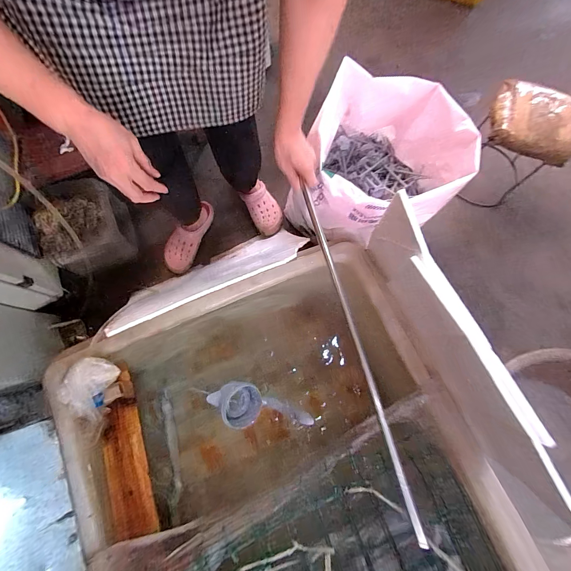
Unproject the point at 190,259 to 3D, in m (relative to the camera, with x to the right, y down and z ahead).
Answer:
(-0.313, -0.086, 0.985)

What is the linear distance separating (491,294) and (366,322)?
67.8cm

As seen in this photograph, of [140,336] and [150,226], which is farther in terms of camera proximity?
[150,226]

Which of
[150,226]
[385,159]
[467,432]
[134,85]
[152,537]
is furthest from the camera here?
[150,226]

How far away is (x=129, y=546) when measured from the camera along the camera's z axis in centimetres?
59.7

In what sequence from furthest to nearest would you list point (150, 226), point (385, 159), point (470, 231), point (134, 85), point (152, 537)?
1. point (470, 231)
2. point (150, 226)
3. point (385, 159)
4. point (152, 537)
5. point (134, 85)

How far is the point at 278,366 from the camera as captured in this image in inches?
33.10

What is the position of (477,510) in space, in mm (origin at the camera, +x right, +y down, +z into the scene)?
(386, 455, 645)

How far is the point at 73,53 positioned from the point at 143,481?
2.622ft

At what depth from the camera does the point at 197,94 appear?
53.9 centimetres

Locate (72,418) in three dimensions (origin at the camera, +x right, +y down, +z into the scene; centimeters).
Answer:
(-46.7, 29.0, 65.5)

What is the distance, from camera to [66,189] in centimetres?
80.7

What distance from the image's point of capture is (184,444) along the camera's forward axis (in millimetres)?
803

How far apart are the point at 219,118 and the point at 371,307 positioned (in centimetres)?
54.0

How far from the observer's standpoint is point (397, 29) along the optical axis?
1.36 meters

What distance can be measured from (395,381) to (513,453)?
0.742 feet

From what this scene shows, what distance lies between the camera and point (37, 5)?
38.2cm

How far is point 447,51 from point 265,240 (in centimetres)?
121.7

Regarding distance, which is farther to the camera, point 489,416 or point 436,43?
point 436,43

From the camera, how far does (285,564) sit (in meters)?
0.63

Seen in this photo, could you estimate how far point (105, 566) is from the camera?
0.60 m

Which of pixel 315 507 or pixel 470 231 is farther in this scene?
pixel 470 231

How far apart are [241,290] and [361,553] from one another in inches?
23.80
